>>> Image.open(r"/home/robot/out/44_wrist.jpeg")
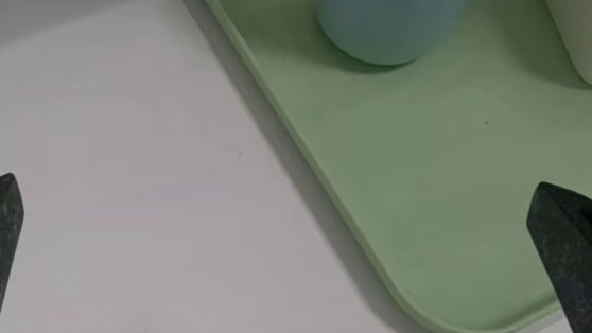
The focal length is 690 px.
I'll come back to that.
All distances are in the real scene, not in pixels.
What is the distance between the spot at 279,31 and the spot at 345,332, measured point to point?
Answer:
about 150 mm
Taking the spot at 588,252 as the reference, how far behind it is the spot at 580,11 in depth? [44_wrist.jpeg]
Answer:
about 224 mm
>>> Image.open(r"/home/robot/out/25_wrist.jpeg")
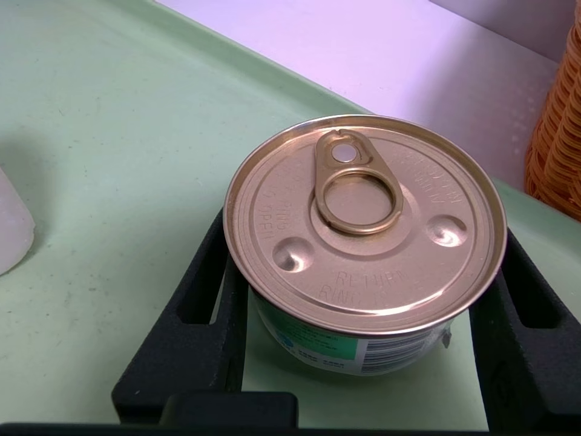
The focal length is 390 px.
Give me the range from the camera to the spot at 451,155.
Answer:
about 106 mm
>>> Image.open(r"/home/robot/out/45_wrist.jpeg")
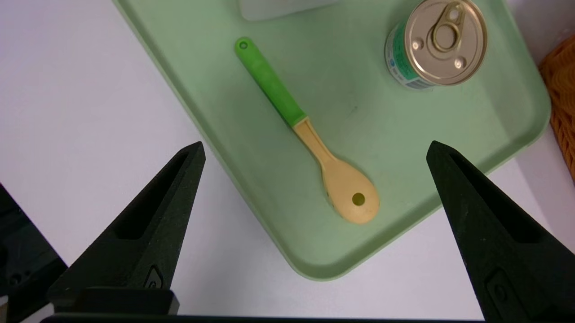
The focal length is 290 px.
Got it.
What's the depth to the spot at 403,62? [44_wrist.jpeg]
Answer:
about 328 mm
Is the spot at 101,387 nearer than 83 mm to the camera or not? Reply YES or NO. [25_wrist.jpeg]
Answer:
NO
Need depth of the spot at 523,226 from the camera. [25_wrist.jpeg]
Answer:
about 154 mm
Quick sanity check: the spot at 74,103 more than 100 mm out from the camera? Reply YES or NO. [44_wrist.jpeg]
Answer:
YES
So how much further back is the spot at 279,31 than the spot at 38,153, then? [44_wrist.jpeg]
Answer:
about 49 mm
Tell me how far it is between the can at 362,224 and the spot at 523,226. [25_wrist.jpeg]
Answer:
about 100 mm
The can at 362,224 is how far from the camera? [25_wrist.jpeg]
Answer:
about 93 mm
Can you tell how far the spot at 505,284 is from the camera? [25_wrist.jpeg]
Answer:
about 87 mm
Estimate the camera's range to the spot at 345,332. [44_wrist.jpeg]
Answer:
about 261 mm
